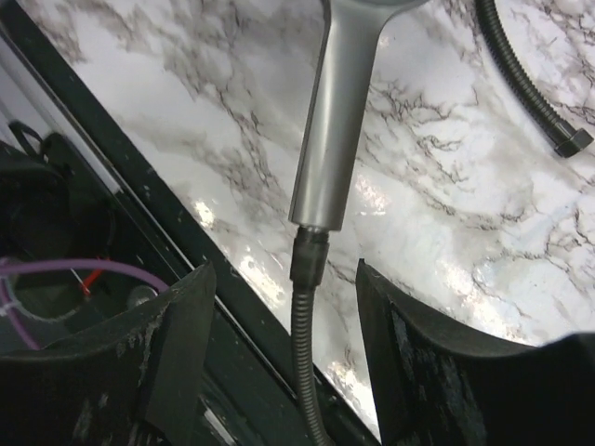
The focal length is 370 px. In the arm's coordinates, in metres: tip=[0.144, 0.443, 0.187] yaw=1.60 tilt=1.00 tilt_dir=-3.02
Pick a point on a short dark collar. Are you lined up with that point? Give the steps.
Short dark collar: at (309, 255)
Where the gripper would land if lowered vertically: (303, 271)
Error right in the picture ≈ 0.004 m
Error up in the picture ≈ 0.009 m
Picture right, in the arm's axes = (cos(yaw), sin(yaw)) = (cos(1.60), sin(1.60)) = (-0.029, 1.000)
Picture up, in the arm's axes = (-sin(yaw), cos(yaw)) = (-1.000, -0.029)
Move = error right × picture right + error up × picture up = 0.004 × (-0.029, 1.000) + 0.009 × (-1.000, -0.029) = (-0.009, 0.004) m
Target = tip + move = (0.144, 0.443) + (-0.009, 0.004) = (0.135, 0.447) m
Distance to move = √((-0.009)² + 0.004²) = 0.010 m
Lined up (within 0.02 m)? 0.010 < 0.02, so yes
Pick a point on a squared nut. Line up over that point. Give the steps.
Squared nut: at (569, 141)
Where the gripper would land if lowered vertically: (303, 271)
Error right in the picture ≈ 0.196 m
Error up in the picture ≈ 0.096 m
Picture right, in the arm's axes = (cos(yaw), sin(yaw)) = (cos(1.60), sin(1.60)) = (-0.029, 1.000)
Picture up, in the arm's axes = (-sin(yaw), cos(yaw)) = (-1.000, -0.029)
Move = error right × picture right + error up × picture up = 0.196 × (-0.029, 1.000) + 0.096 × (-1.000, -0.029) = (-0.102, 0.193) m
Target = tip + move = (0.144, 0.443) + (-0.102, 0.193) = (0.042, 0.636) m
Distance to move = √((-0.102)² + 0.193²) = 0.218 m
Already lined up (within 0.02 m)? 0.218 ≥ 0.02, so no
